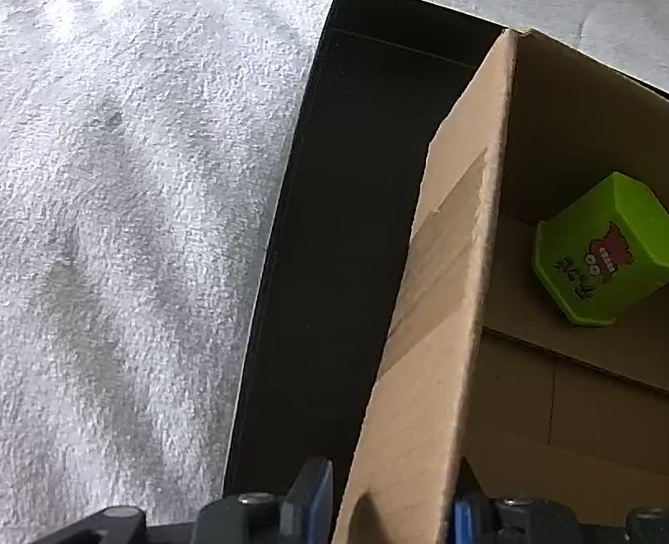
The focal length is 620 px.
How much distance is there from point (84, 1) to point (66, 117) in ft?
0.38

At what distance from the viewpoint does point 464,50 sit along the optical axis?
0.35 m

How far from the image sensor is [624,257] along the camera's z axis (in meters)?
0.22

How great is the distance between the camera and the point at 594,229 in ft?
0.75

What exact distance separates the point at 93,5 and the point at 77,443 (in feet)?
0.89

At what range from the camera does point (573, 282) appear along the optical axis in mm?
238

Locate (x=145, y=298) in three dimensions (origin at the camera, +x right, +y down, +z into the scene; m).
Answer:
(-0.075, 0.010, 0.236)

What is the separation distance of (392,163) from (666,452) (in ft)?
0.61

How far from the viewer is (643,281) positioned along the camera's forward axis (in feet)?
0.74

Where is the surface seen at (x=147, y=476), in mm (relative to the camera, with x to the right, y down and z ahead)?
(-68, 71, 203)

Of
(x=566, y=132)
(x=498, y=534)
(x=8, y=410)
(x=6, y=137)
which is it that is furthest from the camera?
(x=6, y=137)

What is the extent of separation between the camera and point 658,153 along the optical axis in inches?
8.92

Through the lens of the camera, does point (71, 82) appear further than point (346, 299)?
Yes

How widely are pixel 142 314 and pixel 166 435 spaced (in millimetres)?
49

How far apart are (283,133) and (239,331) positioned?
0.11 m

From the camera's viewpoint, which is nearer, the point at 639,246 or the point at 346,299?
the point at 639,246

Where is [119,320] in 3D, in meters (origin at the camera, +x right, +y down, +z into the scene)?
(-0.085, 0.018, 0.231)

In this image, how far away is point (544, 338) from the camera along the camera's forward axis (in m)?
0.24

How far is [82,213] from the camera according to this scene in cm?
25.1

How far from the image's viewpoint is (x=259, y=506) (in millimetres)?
101

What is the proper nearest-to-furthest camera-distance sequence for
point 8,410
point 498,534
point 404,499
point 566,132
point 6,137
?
point 498,534, point 404,499, point 8,410, point 566,132, point 6,137

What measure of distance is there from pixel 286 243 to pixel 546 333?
0.12 m
